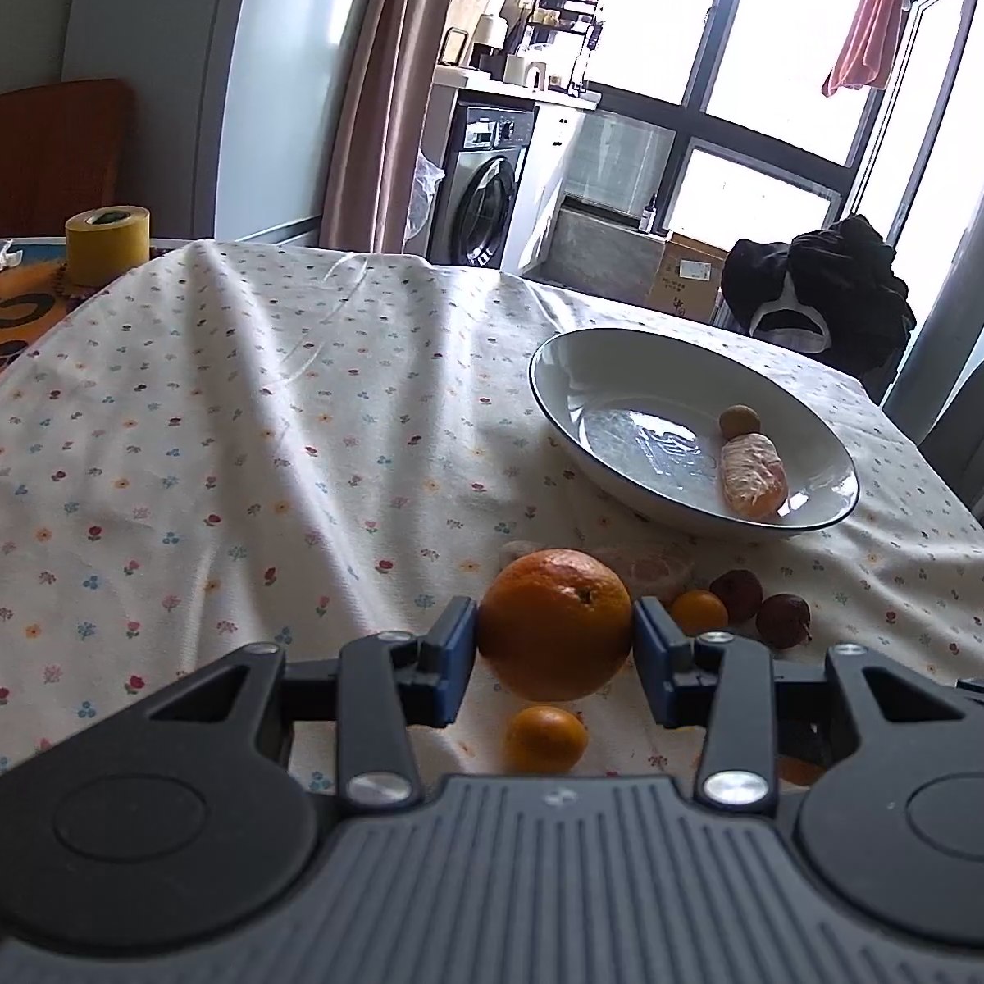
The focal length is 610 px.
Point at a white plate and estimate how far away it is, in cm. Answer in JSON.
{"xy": [635, 401], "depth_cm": 39.6}
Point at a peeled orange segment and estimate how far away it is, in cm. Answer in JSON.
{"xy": [753, 478], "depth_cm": 33.3}
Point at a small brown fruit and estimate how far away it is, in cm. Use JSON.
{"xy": [785, 615], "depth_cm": 25.0}
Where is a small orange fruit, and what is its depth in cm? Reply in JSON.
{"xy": [544, 737], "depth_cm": 17.9}
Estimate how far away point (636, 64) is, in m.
2.40
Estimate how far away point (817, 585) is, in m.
0.30
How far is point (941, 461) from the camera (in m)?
1.16
